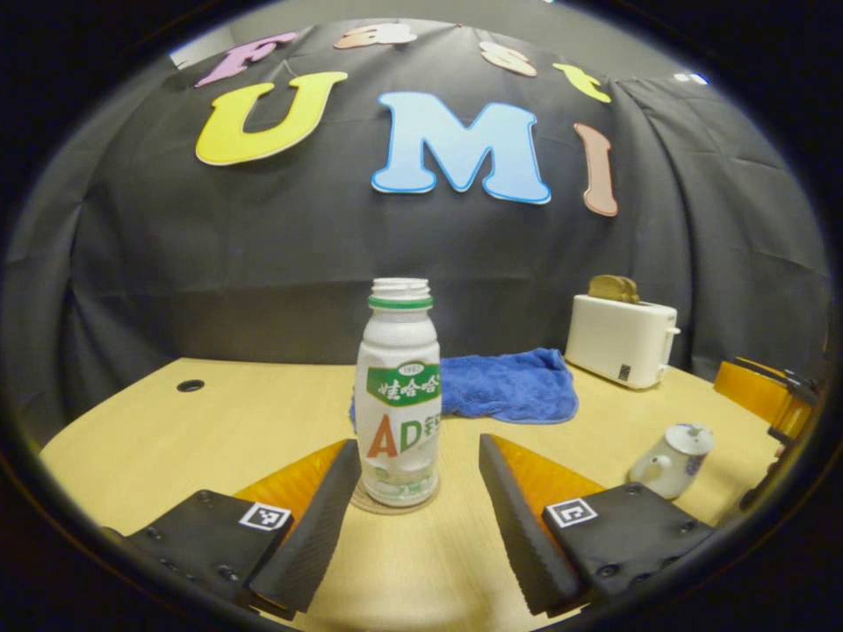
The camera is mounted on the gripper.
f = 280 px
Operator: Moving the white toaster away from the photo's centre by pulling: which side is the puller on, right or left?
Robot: right
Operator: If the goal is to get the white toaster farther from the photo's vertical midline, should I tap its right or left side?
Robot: left
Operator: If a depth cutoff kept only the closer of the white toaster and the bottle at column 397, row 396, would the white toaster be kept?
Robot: no
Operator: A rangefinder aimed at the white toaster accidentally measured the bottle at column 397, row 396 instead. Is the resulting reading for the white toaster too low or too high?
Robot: too low
